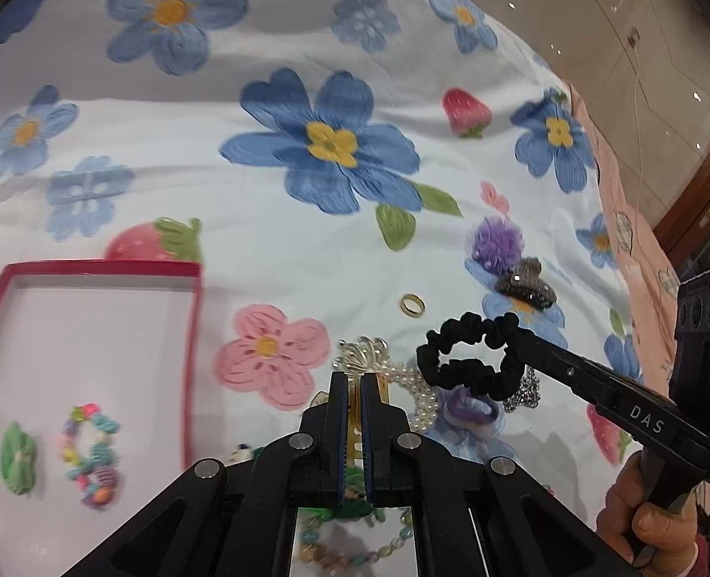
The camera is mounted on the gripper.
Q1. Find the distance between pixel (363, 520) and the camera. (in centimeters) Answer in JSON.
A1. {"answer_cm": 14.8}

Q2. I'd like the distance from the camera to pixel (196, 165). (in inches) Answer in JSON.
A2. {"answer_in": 10.8}

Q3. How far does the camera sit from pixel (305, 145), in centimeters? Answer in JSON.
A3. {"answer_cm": 36.5}

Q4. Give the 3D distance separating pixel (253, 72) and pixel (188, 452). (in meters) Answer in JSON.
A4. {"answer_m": 0.411}

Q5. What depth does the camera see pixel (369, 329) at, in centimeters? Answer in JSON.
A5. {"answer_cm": 24.0}

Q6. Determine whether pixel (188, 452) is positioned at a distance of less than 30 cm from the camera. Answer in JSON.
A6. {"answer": true}

